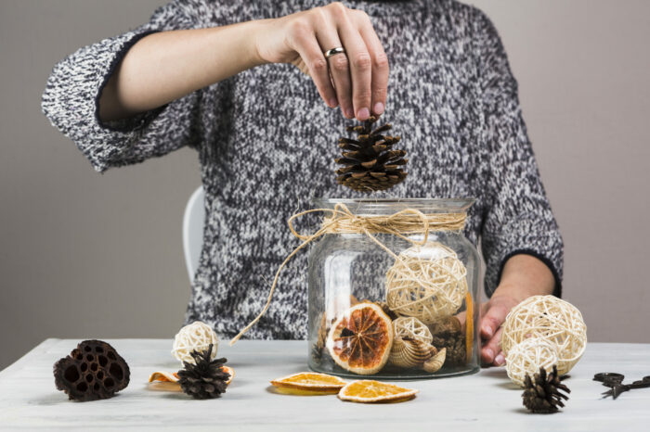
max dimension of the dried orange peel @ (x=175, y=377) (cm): 7.7
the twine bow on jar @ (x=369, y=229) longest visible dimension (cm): 24.7
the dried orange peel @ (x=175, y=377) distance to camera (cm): 96.2
